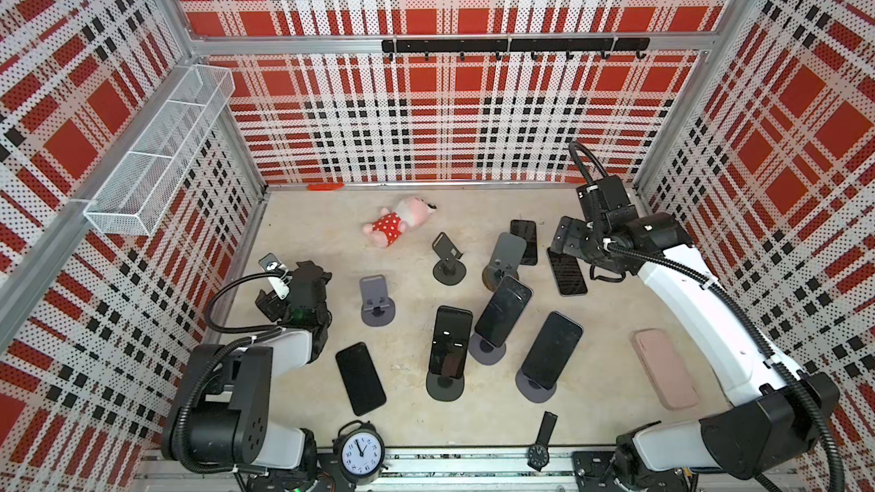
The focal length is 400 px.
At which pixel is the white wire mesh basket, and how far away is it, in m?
(132, 204), 0.687 m
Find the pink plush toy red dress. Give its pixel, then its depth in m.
(412, 213), 1.081 m
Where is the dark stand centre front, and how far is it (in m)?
(441, 387), 0.854 m
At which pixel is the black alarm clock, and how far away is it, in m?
(359, 446), 0.753 m
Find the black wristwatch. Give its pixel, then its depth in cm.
(537, 457), 76.5 cm
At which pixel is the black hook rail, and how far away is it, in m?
(461, 46), 0.901 m
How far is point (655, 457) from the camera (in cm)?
61.2
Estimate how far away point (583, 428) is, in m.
0.816
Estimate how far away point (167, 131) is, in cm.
81.9
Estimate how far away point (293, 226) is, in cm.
115.8
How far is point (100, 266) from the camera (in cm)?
68.4
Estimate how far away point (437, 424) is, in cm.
81.7
